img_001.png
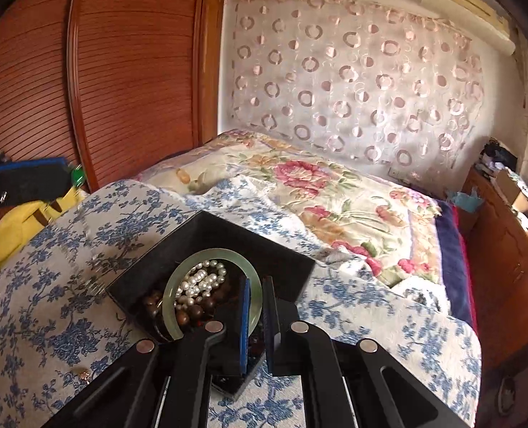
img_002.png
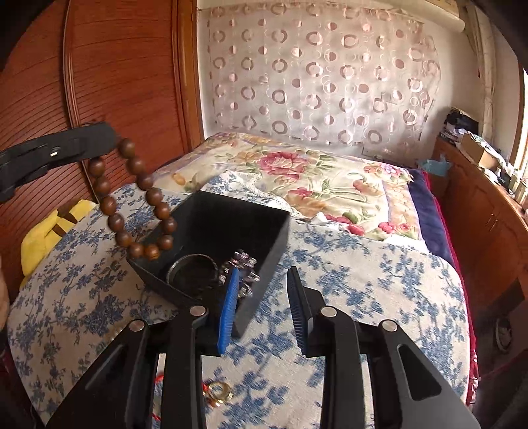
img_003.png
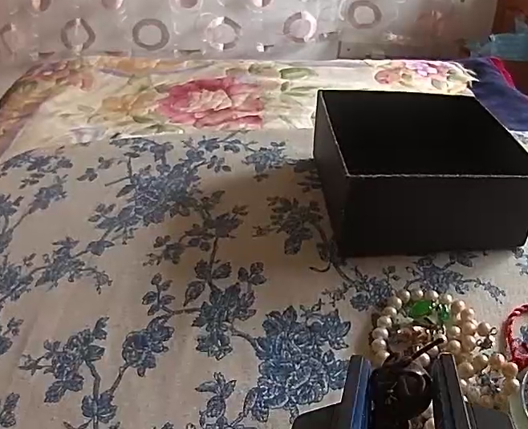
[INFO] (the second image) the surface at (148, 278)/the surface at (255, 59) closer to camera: surface at (148, 278)
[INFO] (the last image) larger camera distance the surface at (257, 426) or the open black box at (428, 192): open black box at (428, 192)
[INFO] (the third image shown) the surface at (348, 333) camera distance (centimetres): 24
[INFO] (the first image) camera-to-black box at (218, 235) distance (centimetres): 22
